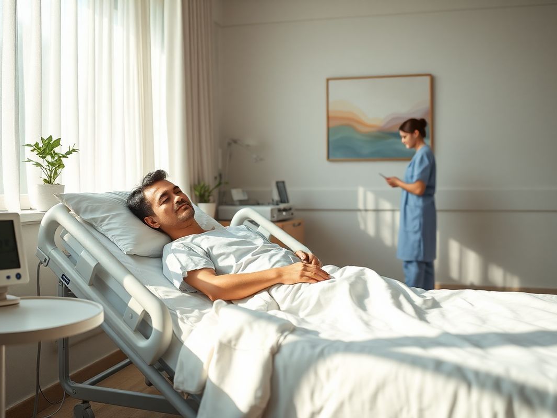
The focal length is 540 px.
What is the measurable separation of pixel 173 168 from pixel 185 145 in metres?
0.18

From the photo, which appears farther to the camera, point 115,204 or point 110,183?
point 110,183

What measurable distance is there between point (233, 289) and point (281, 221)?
90.1 inches

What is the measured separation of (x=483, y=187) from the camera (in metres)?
4.50

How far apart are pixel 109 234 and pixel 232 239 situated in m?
0.49

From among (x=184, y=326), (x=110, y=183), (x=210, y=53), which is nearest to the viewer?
(x=184, y=326)

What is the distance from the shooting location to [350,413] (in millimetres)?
1287

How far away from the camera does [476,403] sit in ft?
3.91

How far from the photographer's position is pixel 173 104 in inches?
146

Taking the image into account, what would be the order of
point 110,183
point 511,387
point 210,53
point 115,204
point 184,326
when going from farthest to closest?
1. point 210,53
2. point 110,183
3. point 115,204
4. point 184,326
5. point 511,387

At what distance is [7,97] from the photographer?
2.23 metres

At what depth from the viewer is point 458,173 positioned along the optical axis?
4.54 metres

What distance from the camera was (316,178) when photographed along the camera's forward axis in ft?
15.7

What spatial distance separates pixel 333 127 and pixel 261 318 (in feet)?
11.2

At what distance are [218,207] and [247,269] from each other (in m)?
2.27

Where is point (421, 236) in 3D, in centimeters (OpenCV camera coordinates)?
(102, 20, 382)

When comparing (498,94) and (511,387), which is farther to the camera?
(498,94)

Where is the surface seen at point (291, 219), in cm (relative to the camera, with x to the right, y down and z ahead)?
(11, 9, 447)

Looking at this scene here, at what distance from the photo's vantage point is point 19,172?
2287mm

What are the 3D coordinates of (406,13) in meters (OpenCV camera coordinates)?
(1.09, -1.66, 4.56)

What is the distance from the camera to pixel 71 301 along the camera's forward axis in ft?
4.73

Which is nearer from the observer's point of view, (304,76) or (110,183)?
(110,183)

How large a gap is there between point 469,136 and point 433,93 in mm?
470
